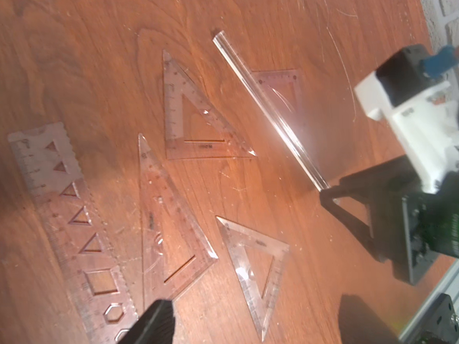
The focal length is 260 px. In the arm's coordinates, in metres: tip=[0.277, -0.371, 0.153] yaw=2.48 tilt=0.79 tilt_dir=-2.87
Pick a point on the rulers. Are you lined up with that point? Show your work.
Rulers: pixel (170, 225)
Where the gripper would land if it went straight down: (172, 242)
Error right in the image ≈ -0.003 m
Error up in the image ≈ 0.013 m
Image right, in the arm's axes = (cos(yaw), sin(yaw)) = (cos(2.48), sin(2.48)) = (-0.789, 0.614)
Image up, in the arm's axes = (-sin(yaw), cos(yaw)) = (-0.614, -0.789)
Move = error right * image right + error up * image up = -0.003 * (-0.789, 0.614) + 0.013 * (-0.614, -0.789) = (-0.006, -0.012) m
Goal = tip + move = (0.277, -0.371) + (-0.006, -0.012) = (0.271, -0.383) m
Length of the move = sqrt((-0.006)^2 + (-0.012)^2) = 0.013 m
Lined up (within 0.02 m)? 0.013 < 0.02, so yes
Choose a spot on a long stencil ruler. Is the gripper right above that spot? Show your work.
Long stencil ruler: pixel (69, 225)
Where the gripper would land if it went straight down: (172, 242)
Error right in the image ≈ -0.069 m
Error up in the image ≈ 0.017 m
Image right, in the arm's axes = (cos(yaw), sin(yaw)) = (cos(2.48), sin(2.48)) = (-0.789, 0.614)
Image up, in the arm's axes = (-sin(yaw), cos(yaw)) = (-0.614, -0.789)
Move = error right * image right + error up * image up = -0.069 * (-0.789, 0.614) + 0.017 * (-0.614, -0.789) = (0.044, -0.056) m
Goal = tip + move = (0.277, -0.371) + (0.044, -0.056) = (0.321, -0.427) m
Length of the move = sqrt(0.044^2 + (-0.056)^2) = 0.071 m
Lined up (within 0.02 m)? 0.071 >= 0.02, so no
